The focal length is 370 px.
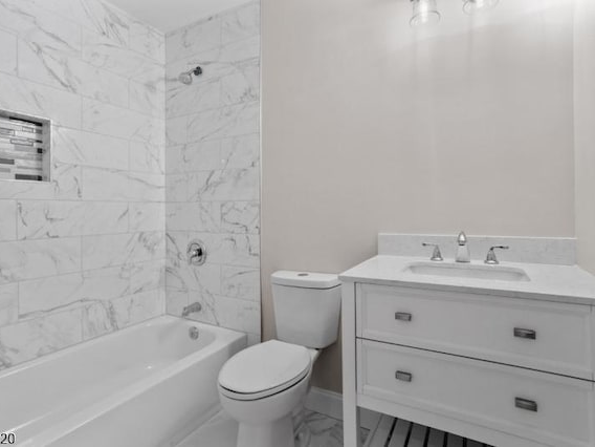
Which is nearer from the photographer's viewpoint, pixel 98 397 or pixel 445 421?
pixel 445 421

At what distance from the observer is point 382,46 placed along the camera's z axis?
195 centimetres

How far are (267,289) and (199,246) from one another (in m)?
0.58

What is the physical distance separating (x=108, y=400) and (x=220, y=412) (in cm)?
75

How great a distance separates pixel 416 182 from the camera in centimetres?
188

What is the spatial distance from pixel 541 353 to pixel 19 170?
2436 mm

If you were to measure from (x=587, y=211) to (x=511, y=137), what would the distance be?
0.43 m

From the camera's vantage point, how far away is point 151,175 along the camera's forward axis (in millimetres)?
2620

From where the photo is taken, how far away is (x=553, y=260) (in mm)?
1625

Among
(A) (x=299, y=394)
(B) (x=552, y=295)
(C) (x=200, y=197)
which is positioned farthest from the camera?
(C) (x=200, y=197)

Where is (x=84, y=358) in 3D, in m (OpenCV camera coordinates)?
(-1.22, 0.77, 2.13)

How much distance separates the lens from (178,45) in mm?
2639

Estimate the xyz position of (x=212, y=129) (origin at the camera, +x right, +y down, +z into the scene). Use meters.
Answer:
(-0.57, -0.62, 2.48)

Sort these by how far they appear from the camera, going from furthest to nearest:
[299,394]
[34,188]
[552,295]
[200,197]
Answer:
[200,197] > [34,188] > [299,394] > [552,295]

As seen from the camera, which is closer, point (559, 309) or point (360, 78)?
point (559, 309)

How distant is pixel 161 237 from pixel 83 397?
3.58ft

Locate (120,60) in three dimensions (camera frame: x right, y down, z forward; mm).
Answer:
(-1137, -1050, 2402)

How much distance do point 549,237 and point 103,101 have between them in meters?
2.52

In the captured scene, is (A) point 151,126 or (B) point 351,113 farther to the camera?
(A) point 151,126

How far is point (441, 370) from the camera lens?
4.26 ft

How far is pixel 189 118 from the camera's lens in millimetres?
2587

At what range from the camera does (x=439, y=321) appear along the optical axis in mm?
1303

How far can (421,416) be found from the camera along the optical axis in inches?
52.3
